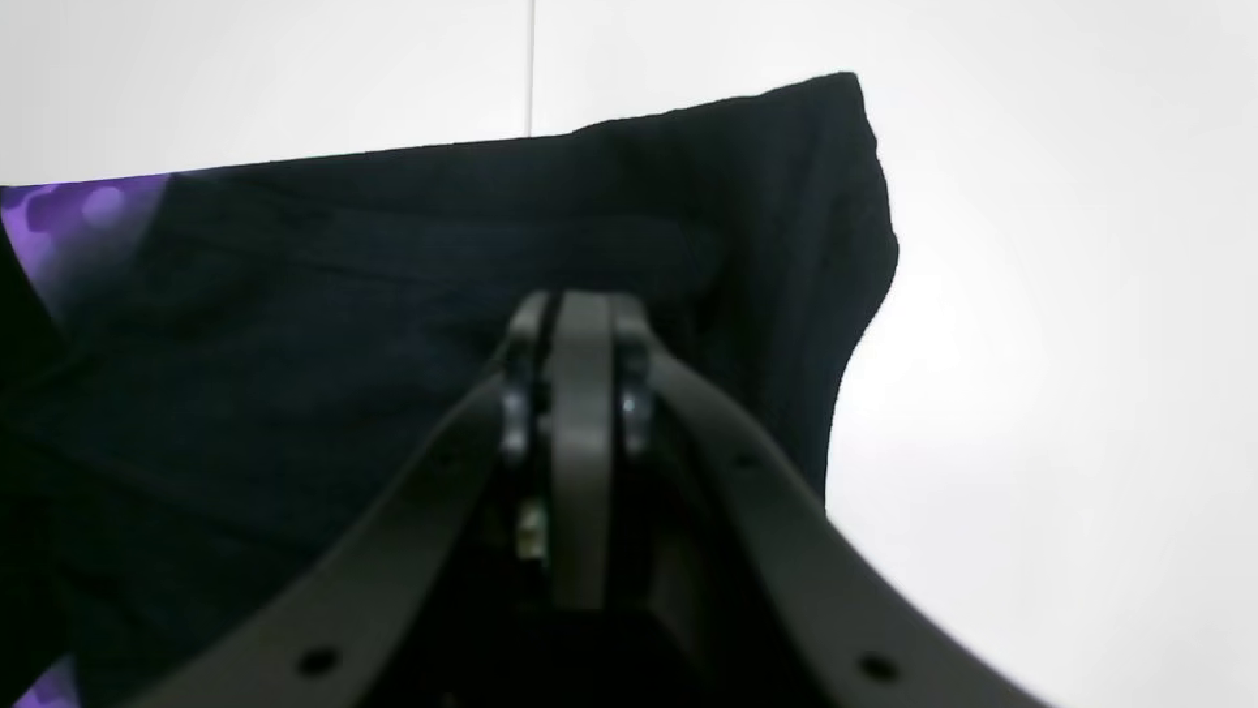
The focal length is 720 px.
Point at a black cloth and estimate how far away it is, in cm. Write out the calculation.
Location: (288, 337)
Edges: (18, 480), (888, 216)
Size in pixels = sqrt((888 - 18)**2 + (480 - 216)**2) = 909 px
Real size ~ 26.0 cm
Distance from the camera = focal length * real size / size in pixels = 720 * 26.0 / 909 = 20.6 cm
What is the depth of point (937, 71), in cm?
18.5
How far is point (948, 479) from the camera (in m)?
0.179
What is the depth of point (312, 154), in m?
0.218
